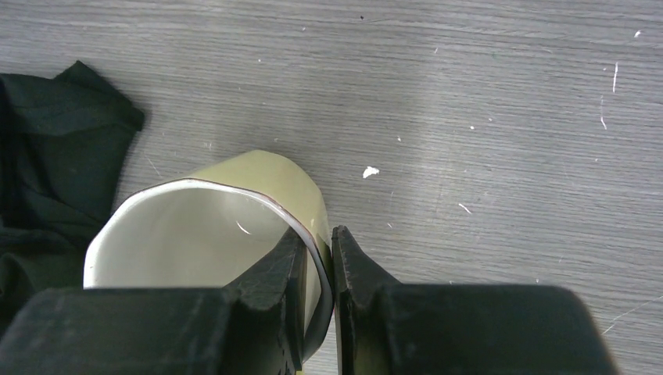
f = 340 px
the black cloth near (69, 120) L/R of the gripper: Left
the black cloth z-depth: 18.1cm
